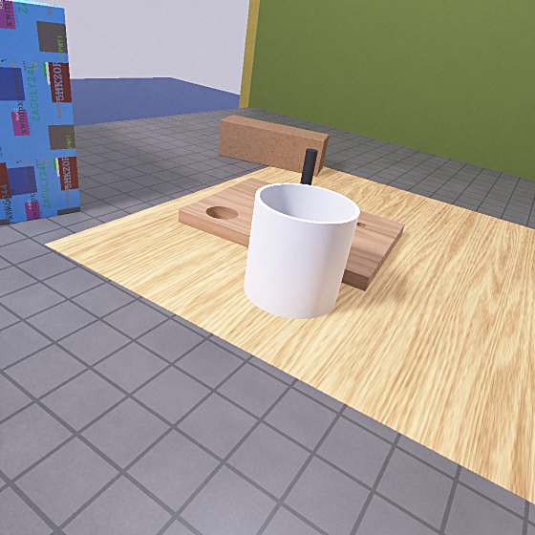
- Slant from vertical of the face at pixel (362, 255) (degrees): 90
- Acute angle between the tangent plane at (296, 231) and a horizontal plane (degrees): 90
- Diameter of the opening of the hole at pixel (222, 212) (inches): 1.2
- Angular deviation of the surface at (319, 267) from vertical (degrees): 0
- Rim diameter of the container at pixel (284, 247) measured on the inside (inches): 2.6
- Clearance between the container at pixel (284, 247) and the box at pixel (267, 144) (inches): 10.7
